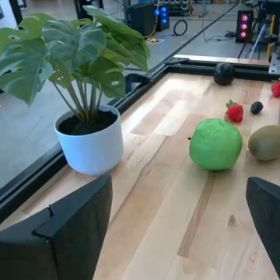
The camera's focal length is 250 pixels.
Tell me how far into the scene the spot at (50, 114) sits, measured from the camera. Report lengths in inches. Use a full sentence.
The spot at (50, 114) appears at a camera distance of 99.6 in.
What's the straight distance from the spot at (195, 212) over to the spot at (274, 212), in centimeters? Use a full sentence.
The straight-line distance between the spot at (195, 212) and the spot at (274, 212) is 25.1 cm.
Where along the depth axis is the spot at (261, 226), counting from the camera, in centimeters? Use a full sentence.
The spot at (261, 226) lies at roughly 9.1 cm from the camera.
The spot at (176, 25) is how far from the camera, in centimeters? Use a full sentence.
The estimated depth of the spot at (176, 25) from the camera is 501.0 cm.
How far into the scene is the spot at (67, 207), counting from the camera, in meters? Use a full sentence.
The spot at (67, 207) is at a depth of 0.076 m.
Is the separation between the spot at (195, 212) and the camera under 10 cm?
no
